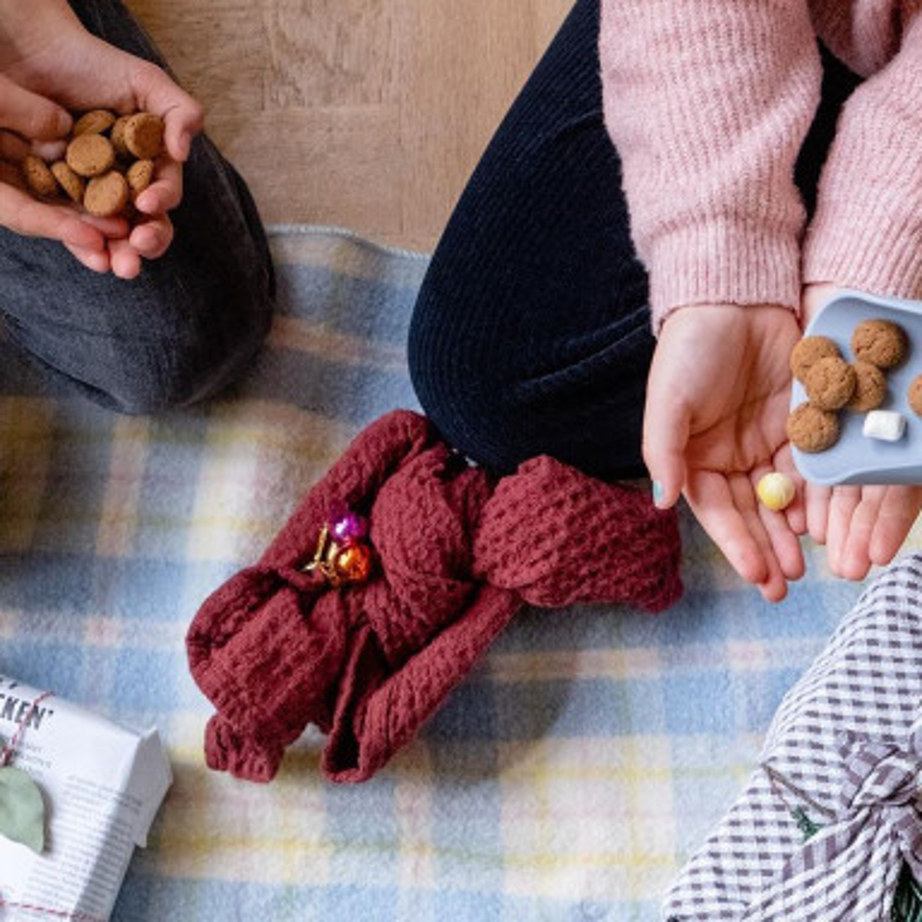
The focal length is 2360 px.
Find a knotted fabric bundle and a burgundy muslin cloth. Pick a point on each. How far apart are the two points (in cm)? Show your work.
Knotted fabric bundle: at (915, 810), depth ≈ 101.0 cm
Burgundy muslin cloth: at (409, 594), depth ≈ 106.5 cm
Gap in the image plane ≈ 24.2 cm
Depth gap = 106.5 - 101.0 = 5.5 cm
Total distance = sqrt(gap in the image plane^2 + depth gap^2) = sqrt(24.2^2 + 5.5^2) = 24.8 cm
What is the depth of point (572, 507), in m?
1.055
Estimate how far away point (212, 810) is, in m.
1.109
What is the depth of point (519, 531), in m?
1.058
